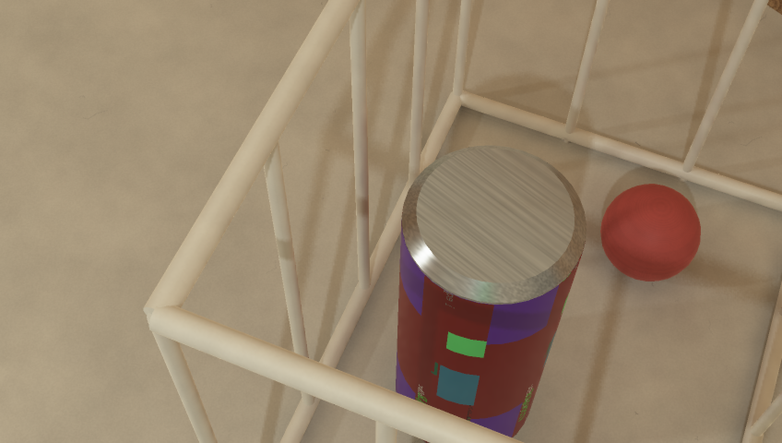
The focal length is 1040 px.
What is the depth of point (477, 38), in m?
0.507
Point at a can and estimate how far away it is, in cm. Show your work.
Pixel: (484, 281)
Edge pixels: (401, 255), (562, 309)
Size in the image = sqrt((562 - 401)^2 + (309 - 255)^2) = 170 px
Physical size: about 5.1 cm
Distance = focal length * physical size / size in the image = 1040 * 5.1 / 170 = 31.2 cm
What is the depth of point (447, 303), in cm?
29.4
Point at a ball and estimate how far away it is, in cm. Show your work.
Pixel: (650, 233)
Edge pixels: (600, 232), (700, 232)
Size in the image = 700 - 600 = 100 px
Physical size: about 3.9 cm
Distance = focal length * physical size / size in the image = 1040 * 3.9 / 100 = 40.6 cm
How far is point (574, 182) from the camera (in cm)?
46.3
